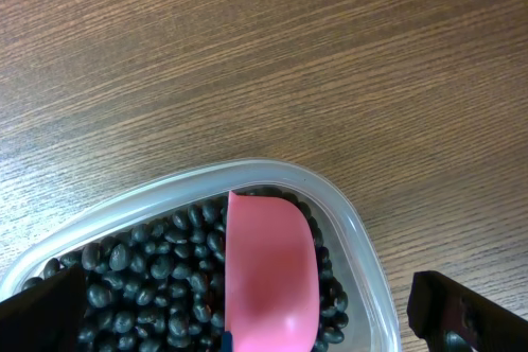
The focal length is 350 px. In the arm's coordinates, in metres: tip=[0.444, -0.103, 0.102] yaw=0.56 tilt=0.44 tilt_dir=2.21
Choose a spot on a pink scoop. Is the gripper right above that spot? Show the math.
Pink scoop: pixel (271, 267)
Spot straight below the gripper: (256, 252)
Gap right in the picture ~ 0.006 m
Gap up in the picture ~ -0.006 m
Picture right, in the arm's axes = (cos(yaw), sin(yaw)) = (cos(0.56), sin(0.56)) = (0.847, 0.531)
Picture up, in the arm's axes = (-sin(yaw), cos(yaw)) = (-0.531, 0.847)
Move = gap right * picture right + gap up * picture up = 0.006 * (0.847, 0.531) + (-0.006) * (-0.531, 0.847) = (0.008, -0.002) m
New position = tip + move = (0.444, -0.103) + (0.008, -0.002) = (0.452, -0.105) m
Length of the move = sqrt(0.008**2 + (-0.002)**2) = 0.008 m
Lined up (within 0.02 m)? 0.008 < 0.02, so yes
